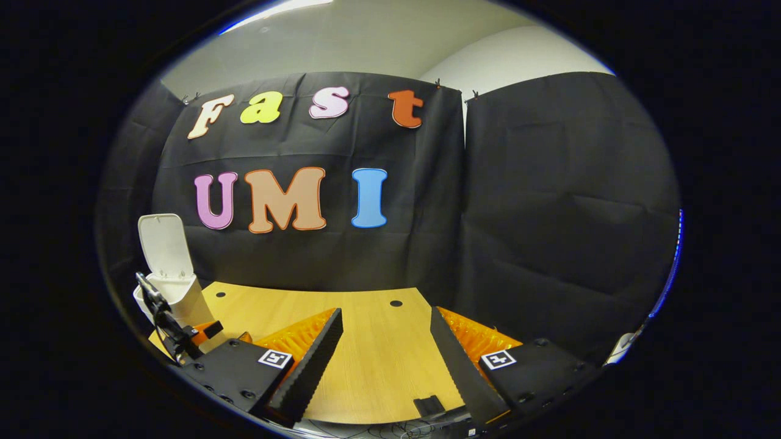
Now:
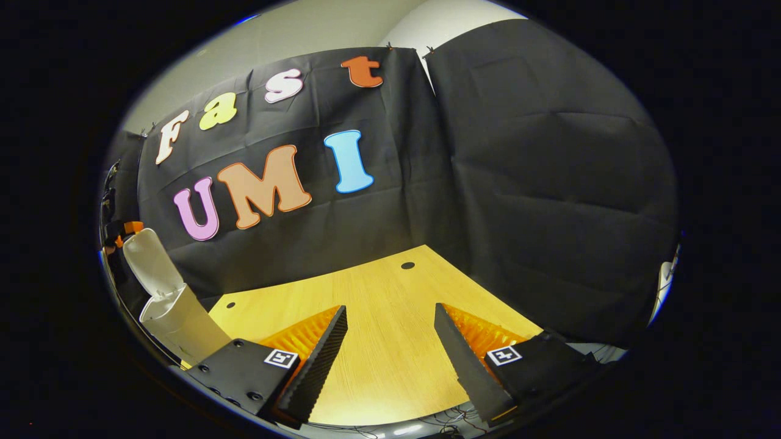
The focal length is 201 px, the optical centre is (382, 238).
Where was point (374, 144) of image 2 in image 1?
[397, 187]
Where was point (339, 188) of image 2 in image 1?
[354, 221]
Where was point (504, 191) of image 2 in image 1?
[499, 256]
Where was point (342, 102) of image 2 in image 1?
[378, 137]
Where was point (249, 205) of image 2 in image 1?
[266, 213]
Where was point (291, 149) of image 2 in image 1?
[321, 172]
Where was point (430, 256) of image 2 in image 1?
[417, 300]
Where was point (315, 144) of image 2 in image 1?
[344, 173]
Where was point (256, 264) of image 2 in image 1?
[256, 268]
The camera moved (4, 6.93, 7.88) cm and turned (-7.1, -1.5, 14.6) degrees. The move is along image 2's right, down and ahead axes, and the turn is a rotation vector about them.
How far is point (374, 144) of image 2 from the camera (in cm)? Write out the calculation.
Same point in image 1: (397, 187)
Lens distortion: too large to triangulate
Estimated depth ≈ 76.3 cm
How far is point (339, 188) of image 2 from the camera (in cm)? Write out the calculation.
Same point in image 1: (354, 221)
Lens distortion: too large to triangulate
Estimated depth ≈ 78.5 cm
